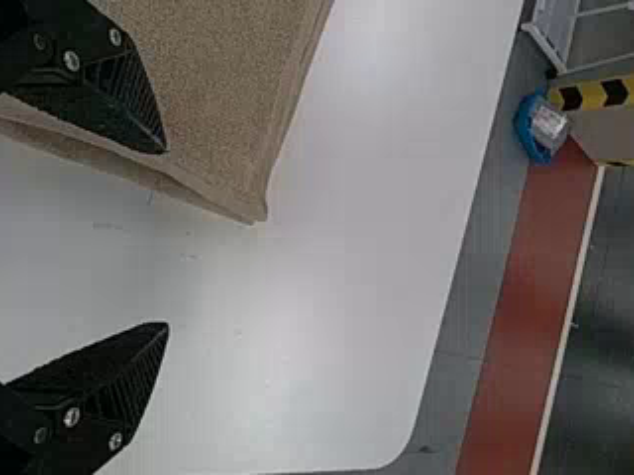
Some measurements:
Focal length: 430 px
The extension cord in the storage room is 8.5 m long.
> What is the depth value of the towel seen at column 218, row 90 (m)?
0.259 metres
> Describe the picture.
Two black gripper fingers are over a white table with a folded tan cloth on it, beside a grey floor with a red stripe.
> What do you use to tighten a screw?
A screwdriver
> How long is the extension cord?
8.5 m
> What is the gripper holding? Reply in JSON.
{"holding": null}
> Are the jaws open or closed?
The gripper is open.
